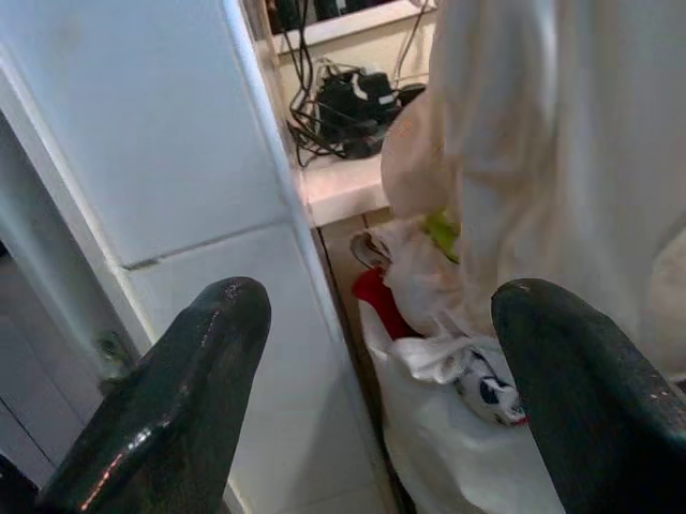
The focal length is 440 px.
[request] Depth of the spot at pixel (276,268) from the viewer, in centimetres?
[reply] 29.3 centimetres, roughly.
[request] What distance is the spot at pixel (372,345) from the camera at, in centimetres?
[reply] I'd estimate 30.0 centimetres.
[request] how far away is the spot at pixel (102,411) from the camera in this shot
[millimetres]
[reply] Roughly 59 millimetres from the viewpoint.
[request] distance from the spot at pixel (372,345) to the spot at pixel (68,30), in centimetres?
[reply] Close to 24.7 centimetres.
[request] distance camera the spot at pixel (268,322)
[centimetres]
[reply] That's 10.1 centimetres.
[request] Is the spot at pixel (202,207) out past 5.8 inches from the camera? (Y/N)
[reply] Y.
